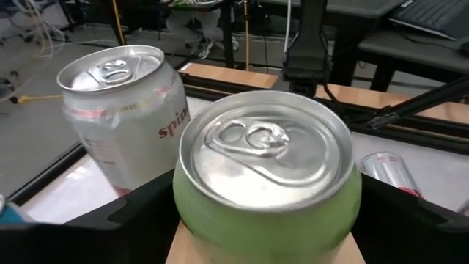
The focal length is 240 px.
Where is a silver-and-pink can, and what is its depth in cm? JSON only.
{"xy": [126, 103], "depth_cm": 11.2}
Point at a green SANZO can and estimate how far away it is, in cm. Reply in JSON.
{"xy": [267, 182], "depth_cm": 6.9}
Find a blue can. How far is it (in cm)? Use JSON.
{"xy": [12, 216], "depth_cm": 23.3}
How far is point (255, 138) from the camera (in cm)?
8.0
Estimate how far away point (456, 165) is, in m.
0.392
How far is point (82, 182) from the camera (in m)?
0.417
